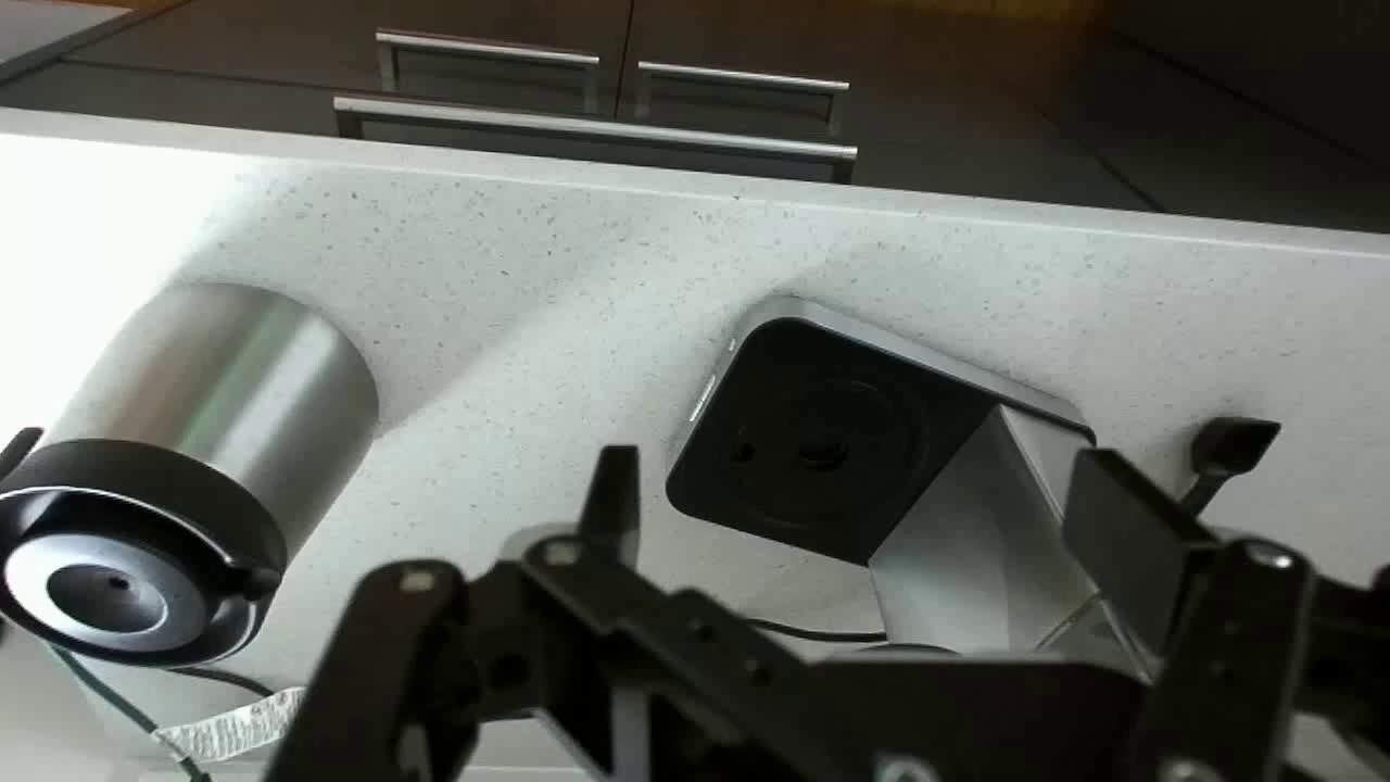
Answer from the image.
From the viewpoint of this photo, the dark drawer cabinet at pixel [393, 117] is 47.1 centimetres away.
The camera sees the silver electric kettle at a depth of 36.7 centimetres.
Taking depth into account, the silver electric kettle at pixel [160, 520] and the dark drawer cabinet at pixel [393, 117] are 25.4 centimetres apart.
